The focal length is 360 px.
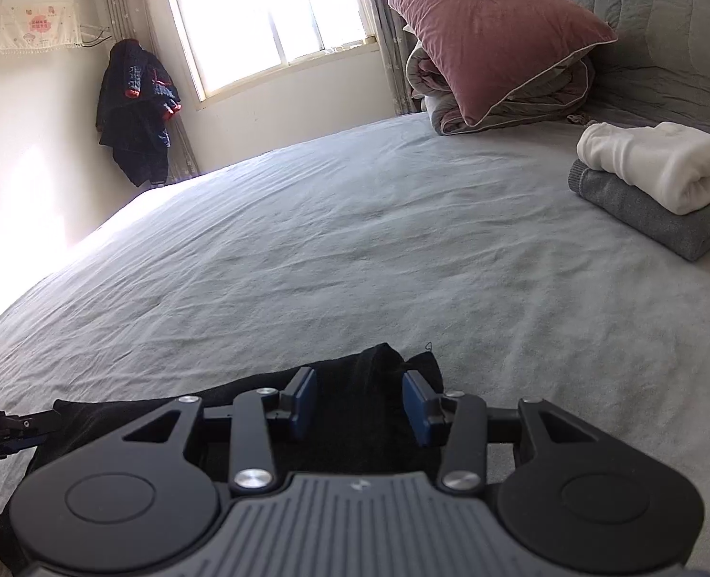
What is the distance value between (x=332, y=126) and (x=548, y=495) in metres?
2.585

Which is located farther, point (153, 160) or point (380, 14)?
point (153, 160)

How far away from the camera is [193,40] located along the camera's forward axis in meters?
2.043

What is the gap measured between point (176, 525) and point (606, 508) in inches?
2.77

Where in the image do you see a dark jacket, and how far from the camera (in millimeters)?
[135, 117], 1886 millimeters

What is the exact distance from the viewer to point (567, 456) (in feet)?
0.179

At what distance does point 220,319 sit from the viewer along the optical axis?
345 millimetres

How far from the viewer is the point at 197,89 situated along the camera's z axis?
7.212 ft

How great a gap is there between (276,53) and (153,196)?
1.535 meters

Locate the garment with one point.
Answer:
[97, 413]

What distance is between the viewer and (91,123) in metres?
1.812

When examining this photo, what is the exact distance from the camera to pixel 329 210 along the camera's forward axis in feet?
1.760

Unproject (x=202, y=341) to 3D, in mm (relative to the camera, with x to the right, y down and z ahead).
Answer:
(-147, 51, 318)

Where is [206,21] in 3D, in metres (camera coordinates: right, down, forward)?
(-1.144, -2.052, 1.974)

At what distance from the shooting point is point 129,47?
1.736 metres

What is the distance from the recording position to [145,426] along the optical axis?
66 millimetres

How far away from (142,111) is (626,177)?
2630mm

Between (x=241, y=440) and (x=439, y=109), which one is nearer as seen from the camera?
(x=241, y=440)

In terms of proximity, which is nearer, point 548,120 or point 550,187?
point 550,187
